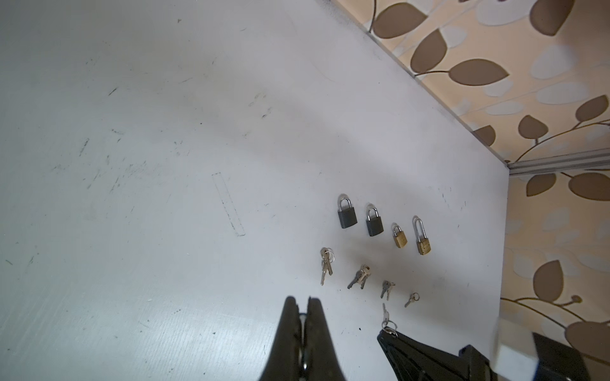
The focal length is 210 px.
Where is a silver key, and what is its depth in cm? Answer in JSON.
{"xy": [386, 287], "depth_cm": 41.6}
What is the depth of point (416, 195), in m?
0.48
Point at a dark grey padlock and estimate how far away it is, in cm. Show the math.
Position in the image: (373, 223)
Endpoints: (370, 207), (377, 234)
Span in pixels = sqrt((377 - 370)^2 + (234 - 207)^2) = 28 px
True span: about 5.1 cm
Depth = focal length * true span / span in pixels = 210 * 5.1 / 28 = 38.2 cm
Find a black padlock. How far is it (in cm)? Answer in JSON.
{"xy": [348, 220], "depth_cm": 37.9}
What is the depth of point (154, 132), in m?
0.27
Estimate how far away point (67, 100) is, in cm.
23.4
